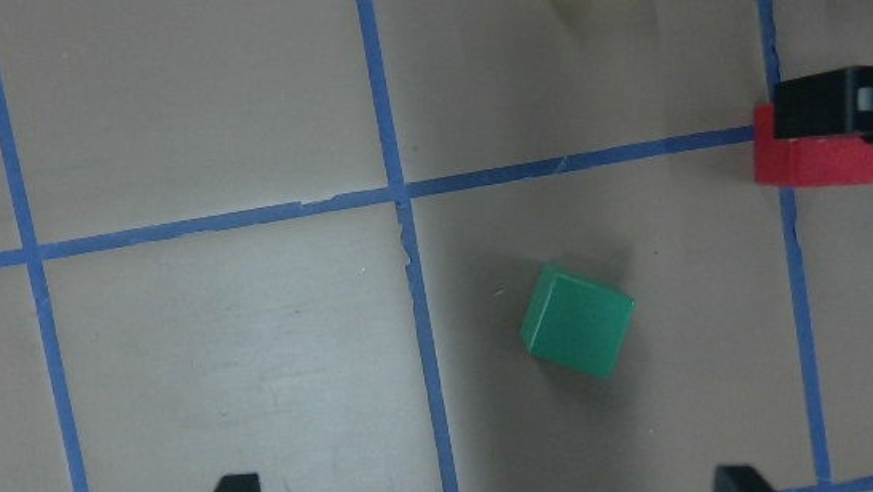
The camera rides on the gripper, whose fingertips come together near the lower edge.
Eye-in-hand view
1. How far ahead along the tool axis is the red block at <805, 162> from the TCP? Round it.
Still 27 centimeters.
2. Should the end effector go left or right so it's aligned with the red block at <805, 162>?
Pretty sure it's right.
